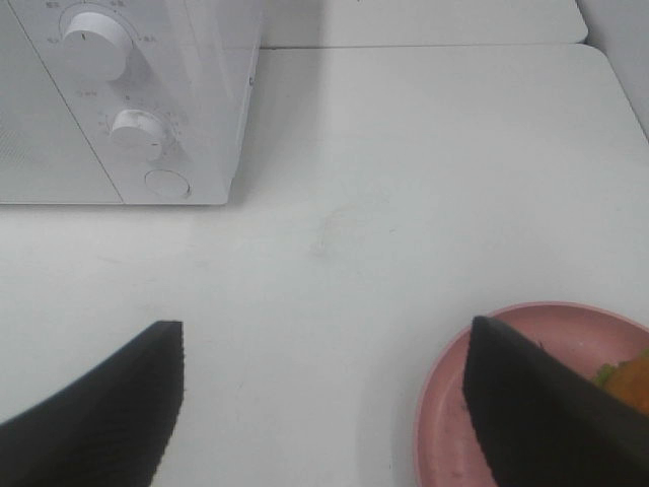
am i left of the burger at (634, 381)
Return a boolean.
True
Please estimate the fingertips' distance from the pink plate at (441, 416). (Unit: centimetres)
25.5 cm
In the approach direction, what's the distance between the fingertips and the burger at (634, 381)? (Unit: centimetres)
12.1 cm
